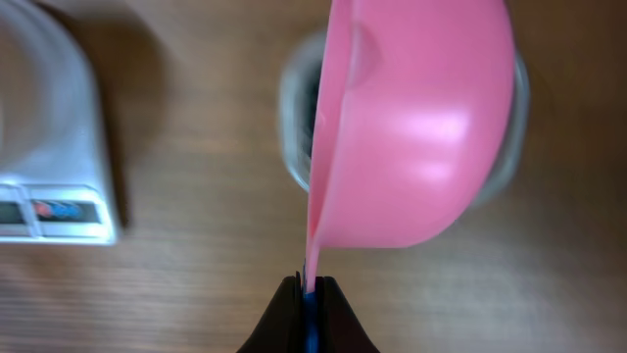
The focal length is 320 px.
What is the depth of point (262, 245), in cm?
32.1
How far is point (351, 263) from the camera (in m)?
0.323
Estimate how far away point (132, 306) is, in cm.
34.4
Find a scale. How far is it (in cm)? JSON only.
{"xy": [57, 200], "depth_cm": 28.9}
